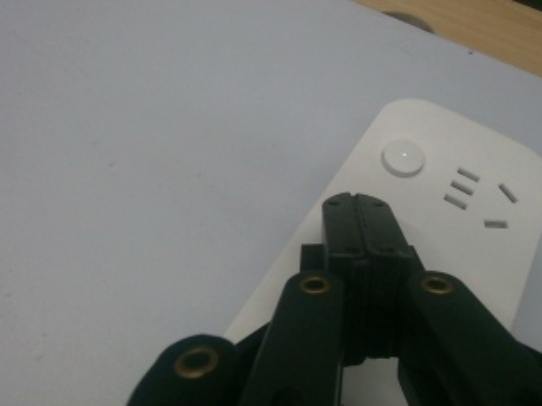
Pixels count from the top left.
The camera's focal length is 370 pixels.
Check whether the width of the round button at x=402, y=156 is under 3.2 cm.

yes

Tell me the distance from the viewpoint to the round button at x=402, y=156. No need to be exact.

about 13 cm

What's the distance from my viewpoint to the power strip at x=463, y=181? No need to be exact.

about 13 cm

Quick check: how far is the power strip at x=463, y=181 from the round button at x=402, y=156? No need to be exact.

about 2 cm

